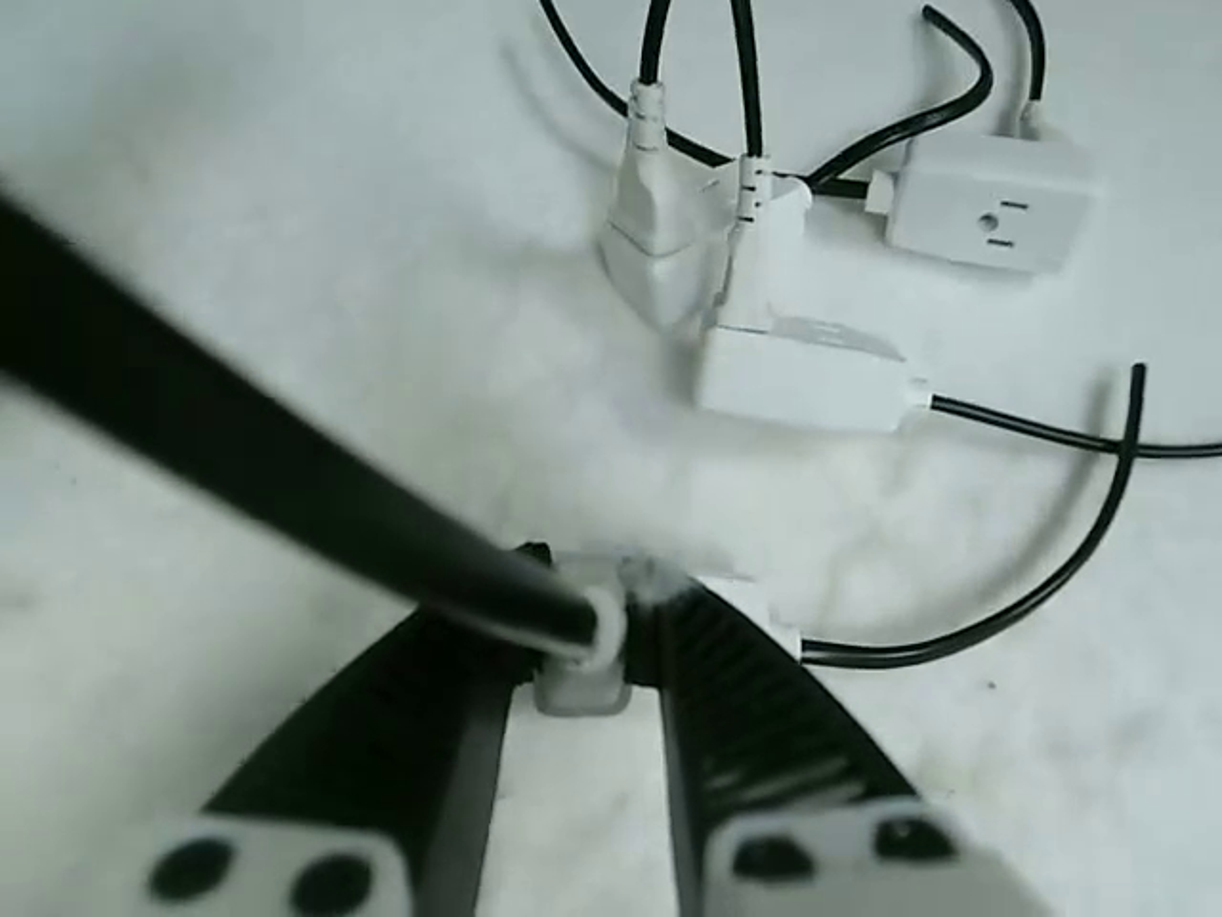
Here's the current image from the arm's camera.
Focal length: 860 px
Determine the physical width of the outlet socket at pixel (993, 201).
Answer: ~0.033 m
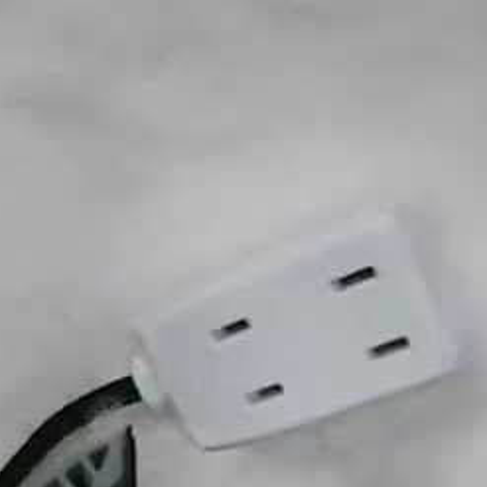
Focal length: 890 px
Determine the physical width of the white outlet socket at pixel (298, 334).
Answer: ~0.027 m
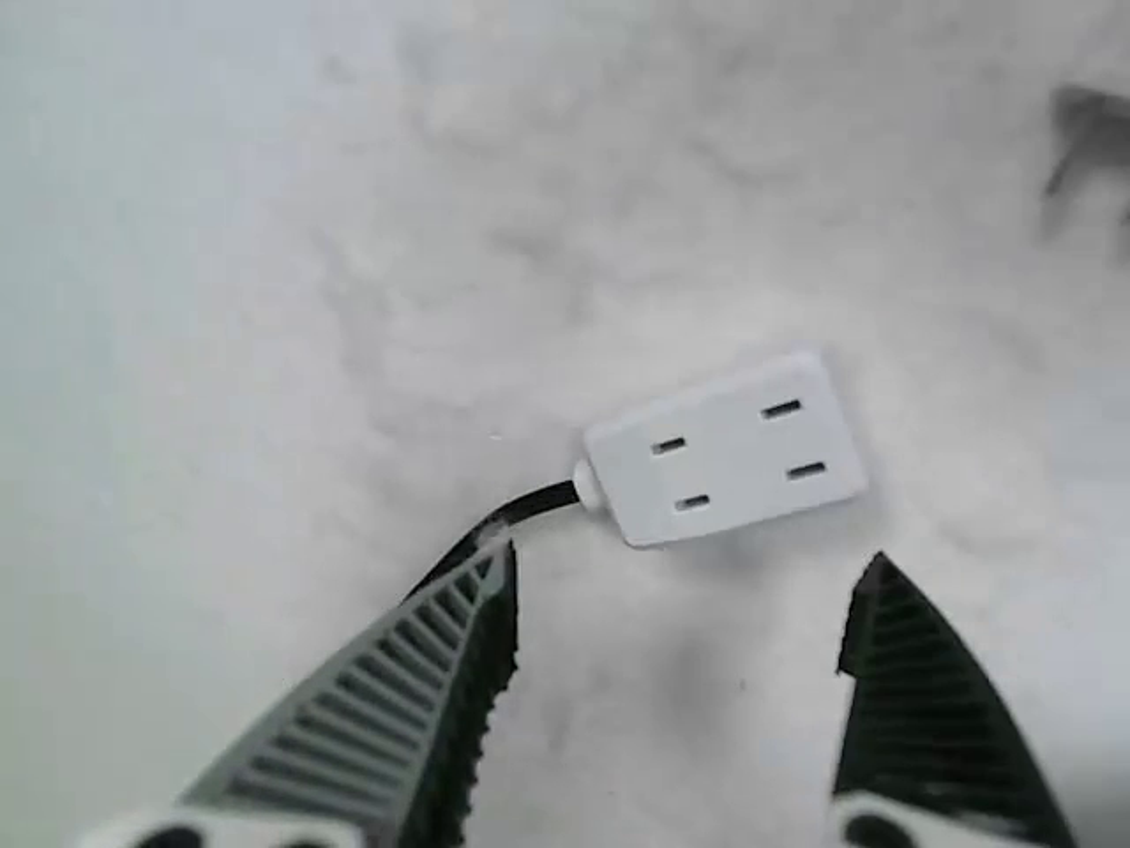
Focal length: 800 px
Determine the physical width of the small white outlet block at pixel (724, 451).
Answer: ~0.026 m
